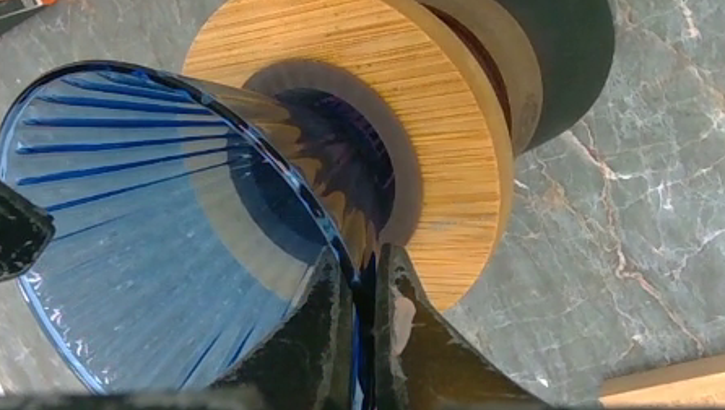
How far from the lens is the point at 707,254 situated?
29.4 cm

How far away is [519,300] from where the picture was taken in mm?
350

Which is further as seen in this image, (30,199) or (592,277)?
(592,277)

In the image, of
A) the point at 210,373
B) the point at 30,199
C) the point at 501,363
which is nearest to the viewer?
the point at 30,199

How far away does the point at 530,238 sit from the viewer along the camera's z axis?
1.090ft

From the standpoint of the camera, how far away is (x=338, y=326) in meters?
0.097

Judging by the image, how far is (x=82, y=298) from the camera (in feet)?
0.566

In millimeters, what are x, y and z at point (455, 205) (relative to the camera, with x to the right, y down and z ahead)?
(23, 0, 171)

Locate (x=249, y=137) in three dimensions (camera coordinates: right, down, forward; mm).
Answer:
(-21, -13, 130)

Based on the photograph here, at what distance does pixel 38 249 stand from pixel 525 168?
223mm

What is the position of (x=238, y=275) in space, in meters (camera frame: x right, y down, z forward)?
(-0.033, 0.019, 0.191)

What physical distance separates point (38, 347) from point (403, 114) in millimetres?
548

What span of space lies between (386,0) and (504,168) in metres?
0.049

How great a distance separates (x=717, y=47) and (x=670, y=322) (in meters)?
0.126

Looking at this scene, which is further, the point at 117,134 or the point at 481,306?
the point at 481,306

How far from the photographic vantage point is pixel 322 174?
14.6cm

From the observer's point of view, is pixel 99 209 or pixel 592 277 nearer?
pixel 99 209

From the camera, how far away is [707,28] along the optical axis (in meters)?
0.257

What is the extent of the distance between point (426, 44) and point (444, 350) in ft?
0.294

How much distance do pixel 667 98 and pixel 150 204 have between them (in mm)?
204

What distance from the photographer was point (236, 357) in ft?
0.610

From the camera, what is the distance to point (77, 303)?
172mm

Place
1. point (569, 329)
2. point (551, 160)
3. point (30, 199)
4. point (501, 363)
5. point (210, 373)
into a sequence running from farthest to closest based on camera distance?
point (501, 363) → point (569, 329) → point (551, 160) → point (210, 373) → point (30, 199)
